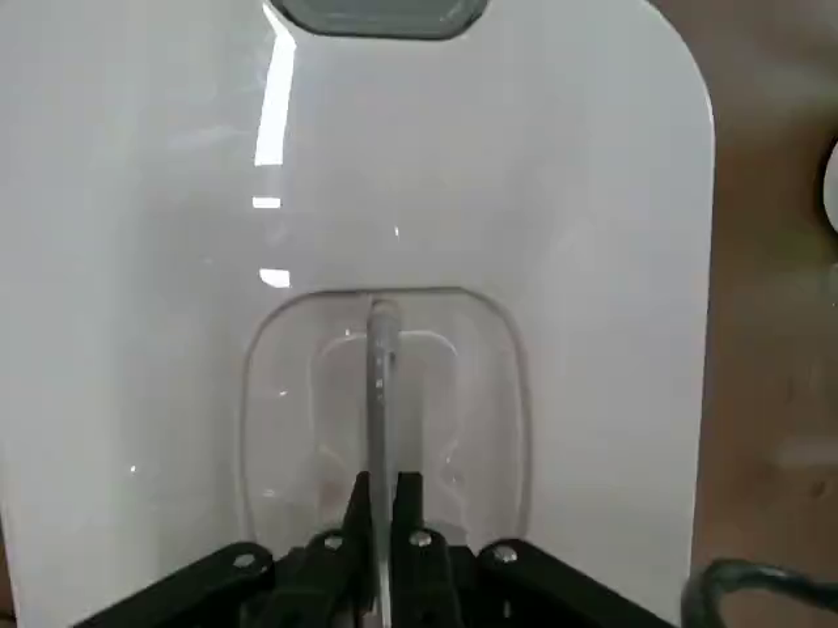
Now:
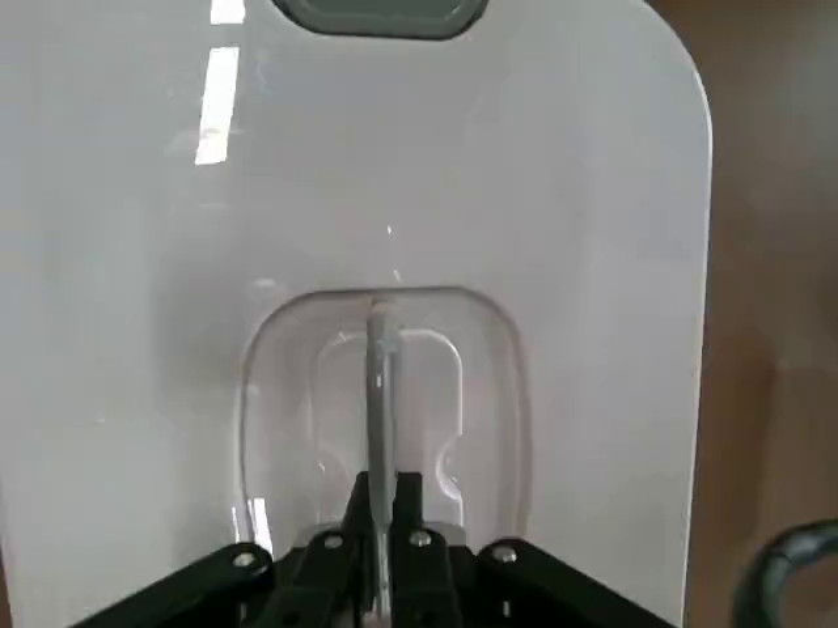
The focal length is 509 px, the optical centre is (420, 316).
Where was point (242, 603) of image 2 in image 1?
on the gripper
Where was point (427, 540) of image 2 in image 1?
on the gripper
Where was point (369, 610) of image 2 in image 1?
on the gripper
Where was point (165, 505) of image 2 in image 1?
out of view
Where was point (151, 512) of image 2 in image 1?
out of view
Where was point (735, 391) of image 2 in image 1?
hidden
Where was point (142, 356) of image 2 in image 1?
out of view
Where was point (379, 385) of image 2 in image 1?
moved
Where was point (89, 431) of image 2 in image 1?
out of view
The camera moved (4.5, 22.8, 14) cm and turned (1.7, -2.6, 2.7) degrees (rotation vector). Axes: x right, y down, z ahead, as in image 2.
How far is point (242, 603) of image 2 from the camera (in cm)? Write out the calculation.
In image 1: it moves with the camera, so can't triangulate
Depth ≈ 9.4 cm
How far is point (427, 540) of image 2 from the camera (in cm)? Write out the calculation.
In image 1: it moves with the camera, so can't triangulate
Depth ≈ 10.7 cm
